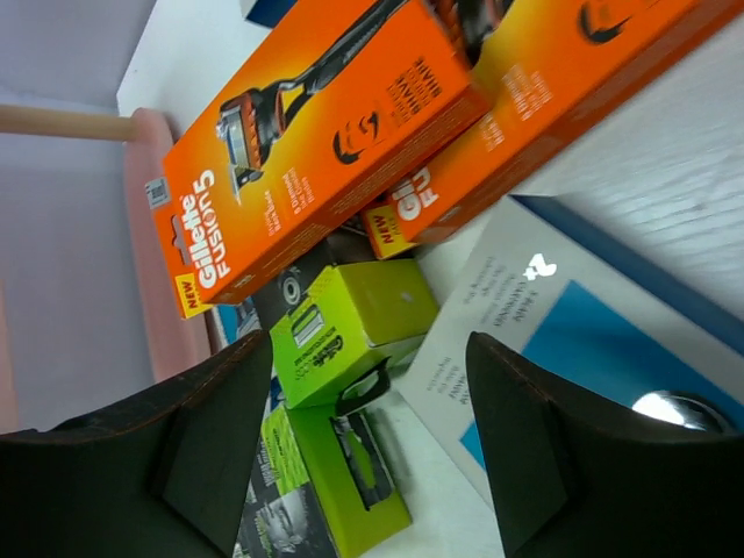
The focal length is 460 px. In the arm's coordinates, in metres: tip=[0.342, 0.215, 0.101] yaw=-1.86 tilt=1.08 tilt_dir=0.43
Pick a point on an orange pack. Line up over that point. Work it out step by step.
Orange pack: at (355, 90)
Spot straight below the gripper: (478, 310)
Error right in the image ~ -0.048 m
Error up in the image ~ 0.092 m
Image right, in the arm's axes = (cos(yaw), sin(yaw)) = (cos(-1.86), sin(-1.86)) = (-0.285, -0.958)
Image up, in the arm's axes = (-sin(yaw), cos(yaw)) = (0.958, -0.285)
Move = error right * image right + error up * image up = -0.048 * (-0.285, -0.958) + 0.092 * (0.958, -0.285) = (0.102, 0.020) m
New position = tip + move = (0.342, 0.215) + (0.102, 0.020) = (0.444, 0.235) m
Length of the move = sqrt(0.102**2 + 0.020**2) = 0.104 m
Lined up to begin with (within 0.02 m)? 0.104 >= 0.02, so no
